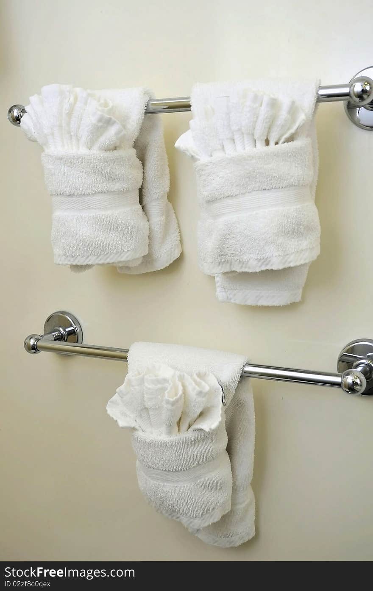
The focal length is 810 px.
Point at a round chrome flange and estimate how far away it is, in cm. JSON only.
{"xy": [65, 325], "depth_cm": 129.5}
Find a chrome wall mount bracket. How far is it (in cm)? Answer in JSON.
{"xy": [57, 331], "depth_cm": 129.2}
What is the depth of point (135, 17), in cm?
115.6
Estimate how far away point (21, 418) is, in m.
1.381
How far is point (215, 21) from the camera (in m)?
1.108
